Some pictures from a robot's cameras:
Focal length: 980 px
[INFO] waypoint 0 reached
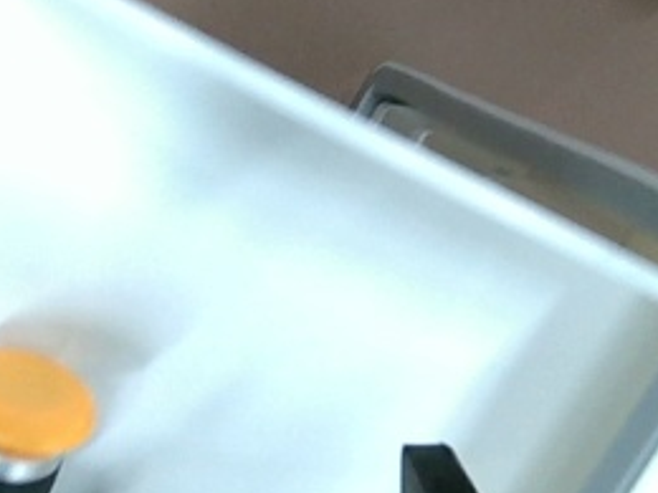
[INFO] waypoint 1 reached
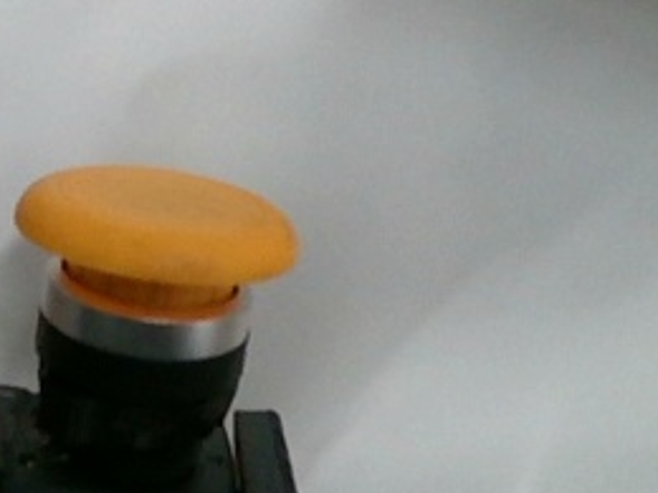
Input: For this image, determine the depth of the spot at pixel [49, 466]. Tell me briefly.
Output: Maybe 13.3 cm.
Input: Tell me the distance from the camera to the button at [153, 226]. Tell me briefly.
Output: The camera is 13.0 cm from the button at [153, 226].
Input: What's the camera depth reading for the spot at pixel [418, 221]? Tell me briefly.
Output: Estimated at 19.9 cm.
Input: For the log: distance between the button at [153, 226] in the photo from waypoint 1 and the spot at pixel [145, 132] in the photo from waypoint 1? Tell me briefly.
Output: ~5.5 cm
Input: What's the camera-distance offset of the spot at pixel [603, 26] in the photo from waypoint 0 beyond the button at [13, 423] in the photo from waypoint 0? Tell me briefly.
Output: Depth difference is 25.9 cm.
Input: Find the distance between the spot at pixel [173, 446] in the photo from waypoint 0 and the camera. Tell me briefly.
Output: Close to 25.9 cm.
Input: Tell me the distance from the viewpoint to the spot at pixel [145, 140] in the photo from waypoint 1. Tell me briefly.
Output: The depth is 18.1 cm.
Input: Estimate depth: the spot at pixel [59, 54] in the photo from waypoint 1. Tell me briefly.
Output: Maybe 17.2 cm.
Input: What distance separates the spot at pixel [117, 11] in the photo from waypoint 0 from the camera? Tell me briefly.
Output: I'd estimate 21.0 cm.
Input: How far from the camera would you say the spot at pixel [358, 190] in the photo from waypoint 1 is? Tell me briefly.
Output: Looks like 19.5 cm.
